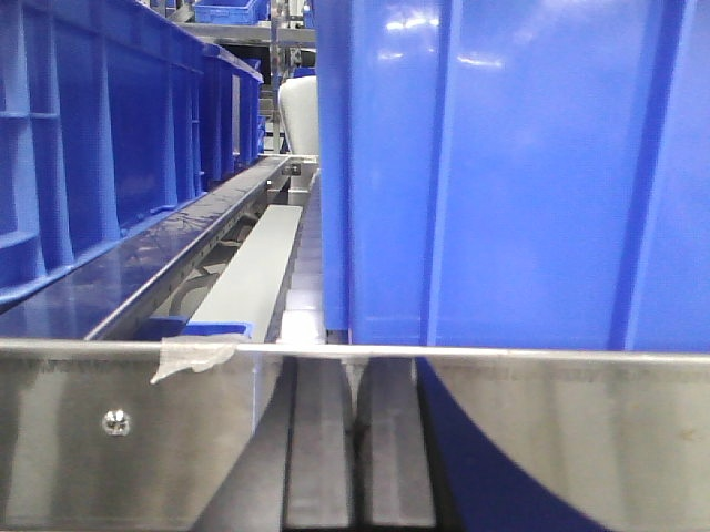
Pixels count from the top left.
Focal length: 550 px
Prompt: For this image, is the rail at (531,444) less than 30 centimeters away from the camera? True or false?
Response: True.

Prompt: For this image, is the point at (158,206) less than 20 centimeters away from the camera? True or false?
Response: False.

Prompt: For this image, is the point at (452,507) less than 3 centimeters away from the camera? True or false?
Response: False.

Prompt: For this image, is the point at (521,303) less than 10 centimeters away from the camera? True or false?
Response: False.

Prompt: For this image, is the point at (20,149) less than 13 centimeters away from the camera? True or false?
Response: False.

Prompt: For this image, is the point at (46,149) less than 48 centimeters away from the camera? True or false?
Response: True.

